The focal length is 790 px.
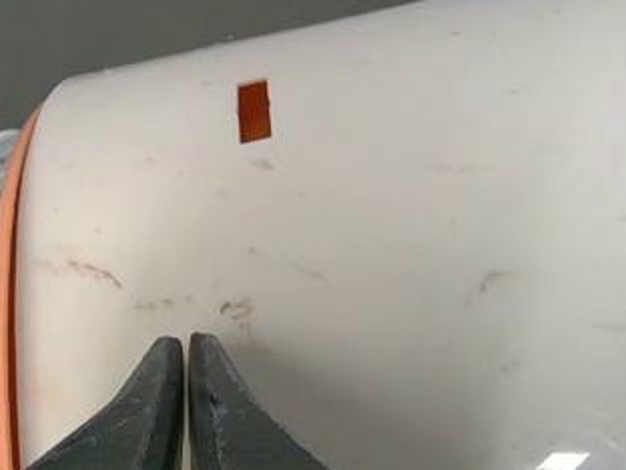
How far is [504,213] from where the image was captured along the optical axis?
0.15 m

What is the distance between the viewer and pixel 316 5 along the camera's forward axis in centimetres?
45.5

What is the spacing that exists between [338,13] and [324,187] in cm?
31.4

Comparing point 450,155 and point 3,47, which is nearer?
point 450,155

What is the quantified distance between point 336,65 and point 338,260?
4.5 cm

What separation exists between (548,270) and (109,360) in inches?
3.29

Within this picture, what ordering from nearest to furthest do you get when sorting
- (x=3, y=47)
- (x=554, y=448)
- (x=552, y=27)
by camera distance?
(x=554, y=448), (x=552, y=27), (x=3, y=47)

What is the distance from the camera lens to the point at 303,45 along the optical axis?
17.8 centimetres

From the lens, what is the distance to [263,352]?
0.15 metres

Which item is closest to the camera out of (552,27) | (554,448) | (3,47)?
(554,448)

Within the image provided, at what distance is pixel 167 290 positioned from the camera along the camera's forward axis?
15.4 cm

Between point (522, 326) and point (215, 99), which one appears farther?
point (215, 99)

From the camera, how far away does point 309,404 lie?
0.479 feet

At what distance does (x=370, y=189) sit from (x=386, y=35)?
0.127 feet

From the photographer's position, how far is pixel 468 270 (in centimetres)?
15.1

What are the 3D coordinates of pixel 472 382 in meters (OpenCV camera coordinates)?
(0.028, 0.026, 0.145)

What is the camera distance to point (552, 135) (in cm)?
15.8

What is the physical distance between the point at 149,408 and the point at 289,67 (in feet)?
0.31

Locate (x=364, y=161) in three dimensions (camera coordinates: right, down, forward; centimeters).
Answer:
(1.0, -1.5, 16.1)

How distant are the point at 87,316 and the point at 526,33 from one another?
107 mm

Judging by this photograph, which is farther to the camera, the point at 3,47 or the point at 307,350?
the point at 3,47

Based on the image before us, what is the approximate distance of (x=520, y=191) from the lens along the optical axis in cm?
15.5

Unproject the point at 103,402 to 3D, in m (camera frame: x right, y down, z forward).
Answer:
(-0.040, 0.032, 0.146)
